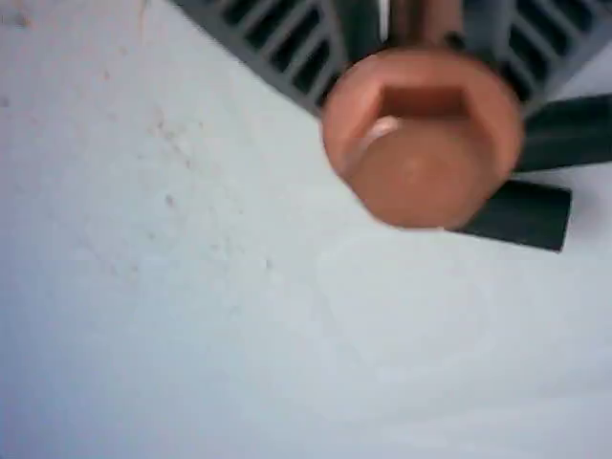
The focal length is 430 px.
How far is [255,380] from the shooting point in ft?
0.696

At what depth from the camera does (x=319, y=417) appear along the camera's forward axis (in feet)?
0.697

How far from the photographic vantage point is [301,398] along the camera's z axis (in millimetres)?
212

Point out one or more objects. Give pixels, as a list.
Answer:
- sleeve (521, 213)
- copper bolt (421, 143)

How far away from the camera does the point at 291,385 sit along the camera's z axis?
21.2 centimetres

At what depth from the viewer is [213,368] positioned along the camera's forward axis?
21.2 cm

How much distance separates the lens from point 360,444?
0.211 metres

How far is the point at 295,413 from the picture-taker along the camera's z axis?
0.697ft

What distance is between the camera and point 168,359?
211 mm
